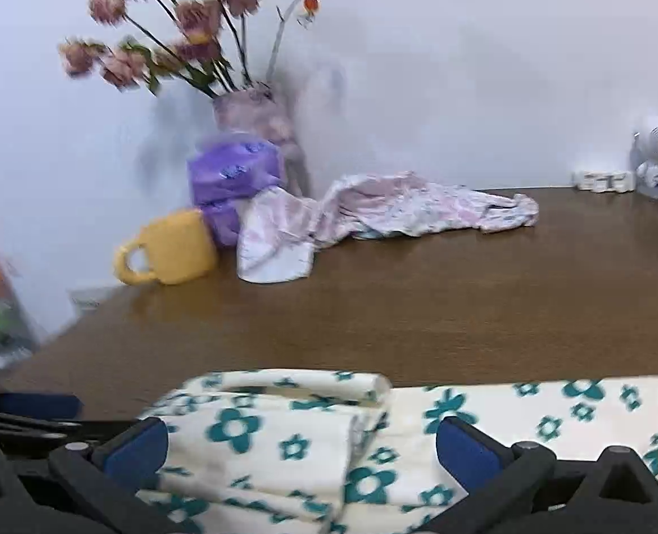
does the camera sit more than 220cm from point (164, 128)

no

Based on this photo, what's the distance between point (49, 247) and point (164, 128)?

A straight line from point (49, 247) to point (164, 128) would be 70.4cm long.

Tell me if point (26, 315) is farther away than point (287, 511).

yes

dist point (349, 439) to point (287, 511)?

The vector from point (349, 439) to point (287, 511) has a length of 4.4cm.

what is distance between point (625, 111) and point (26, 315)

The real-world distance between point (625, 111) and point (26, 315) is approximately 207.1cm.

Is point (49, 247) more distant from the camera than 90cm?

yes

